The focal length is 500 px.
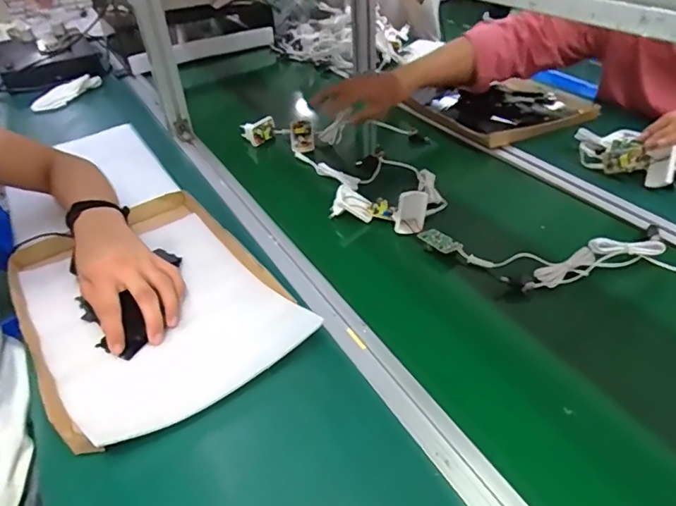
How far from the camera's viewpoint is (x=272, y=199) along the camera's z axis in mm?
949

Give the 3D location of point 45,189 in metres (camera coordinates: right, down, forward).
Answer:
(-0.465, -0.100, 0.794)

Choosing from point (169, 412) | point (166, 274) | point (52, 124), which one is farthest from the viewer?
point (52, 124)

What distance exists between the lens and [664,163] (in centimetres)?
74.0

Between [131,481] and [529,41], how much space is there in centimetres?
96.2

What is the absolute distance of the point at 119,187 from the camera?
960 mm

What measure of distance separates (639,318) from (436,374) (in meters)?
0.27

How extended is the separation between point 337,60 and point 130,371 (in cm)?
101.9

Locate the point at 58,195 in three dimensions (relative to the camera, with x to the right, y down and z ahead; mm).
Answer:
(-446, -92, 798)

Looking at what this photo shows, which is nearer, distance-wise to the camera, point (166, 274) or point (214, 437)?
point (214, 437)

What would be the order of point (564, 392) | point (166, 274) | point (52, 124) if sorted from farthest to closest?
point (52, 124)
point (564, 392)
point (166, 274)

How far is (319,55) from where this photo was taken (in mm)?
1315

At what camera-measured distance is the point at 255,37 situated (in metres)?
1.49

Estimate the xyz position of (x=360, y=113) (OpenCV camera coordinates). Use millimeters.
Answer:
(41, -256, 913)

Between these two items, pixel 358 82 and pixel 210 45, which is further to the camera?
pixel 210 45

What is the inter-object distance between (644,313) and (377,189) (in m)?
0.41

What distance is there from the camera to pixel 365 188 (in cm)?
80.7

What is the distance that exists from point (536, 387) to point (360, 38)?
0.84m

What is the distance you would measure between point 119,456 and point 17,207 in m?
0.51

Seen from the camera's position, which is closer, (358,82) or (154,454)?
(154,454)

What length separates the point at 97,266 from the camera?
572 mm

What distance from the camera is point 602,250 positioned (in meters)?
0.61

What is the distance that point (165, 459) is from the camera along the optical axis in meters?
0.47
